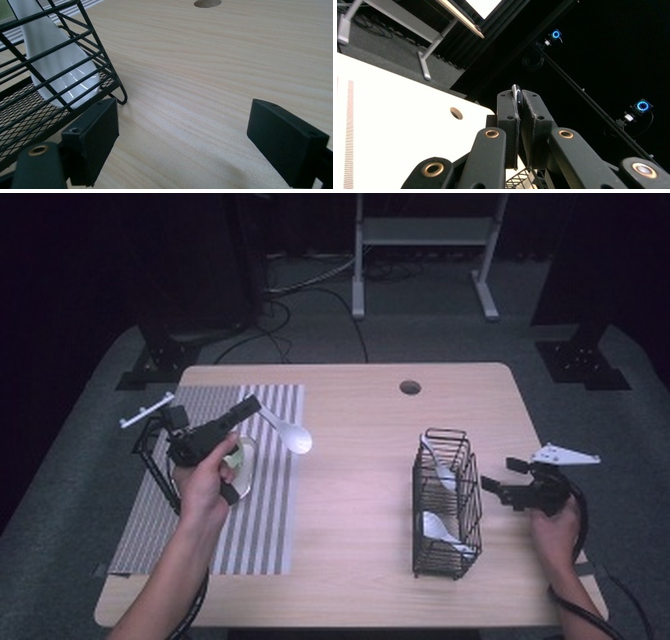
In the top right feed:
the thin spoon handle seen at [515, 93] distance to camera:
0.1 m
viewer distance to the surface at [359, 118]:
0.3 m
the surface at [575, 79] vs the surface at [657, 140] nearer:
The surface at [657, 140]
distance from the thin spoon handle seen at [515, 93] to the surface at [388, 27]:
2.4 m
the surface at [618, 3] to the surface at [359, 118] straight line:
1.7 m
